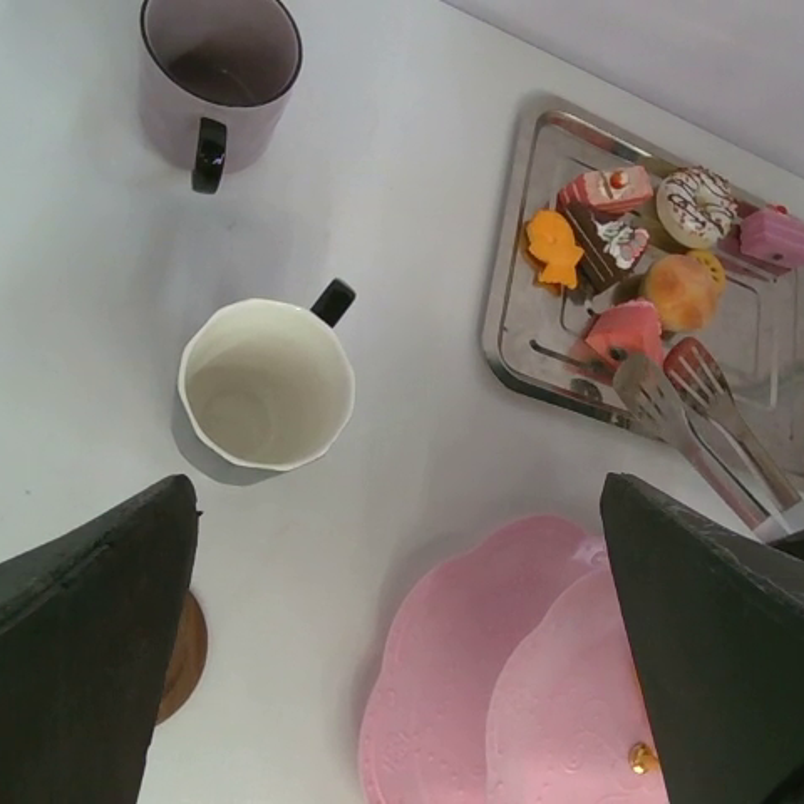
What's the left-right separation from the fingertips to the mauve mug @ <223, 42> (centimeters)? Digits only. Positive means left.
11.3
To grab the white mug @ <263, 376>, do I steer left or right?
left
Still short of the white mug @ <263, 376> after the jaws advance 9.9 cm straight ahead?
Yes.
